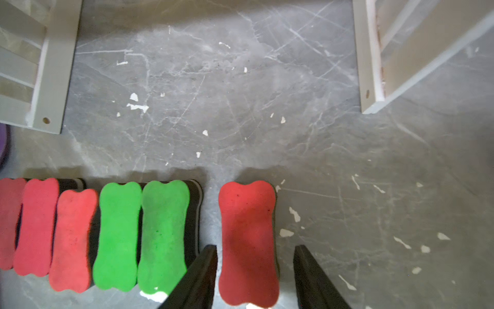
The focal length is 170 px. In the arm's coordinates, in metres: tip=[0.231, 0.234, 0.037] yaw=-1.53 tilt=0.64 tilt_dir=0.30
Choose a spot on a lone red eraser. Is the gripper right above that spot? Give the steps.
Lone red eraser: at (248, 241)
Where the gripper would land: (257, 246)
Offset right in the image ≈ -0.005 m
Offset up in the image ≈ 0.003 m
Image right, in the arm's axes = (cos(yaw), sin(yaw)) = (cos(-1.53), sin(-1.53)) = (0.041, -0.999)
Image up, in the arm's axes = (-sin(yaw), cos(yaw)) = (0.999, 0.041)
Move = offset right * image right + offset up * image up = -0.005 * (0.041, -0.999) + 0.003 * (0.999, 0.041) = (0.003, 0.005) m
Goal = tip + move = (0.231, 0.234) + (0.003, 0.005) = (0.234, 0.239) m
Length of the move = sqrt(0.003^2 + 0.005^2) = 0.006 m
Lined up (within 0.02 m)? 0.006 < 0.02, so yes
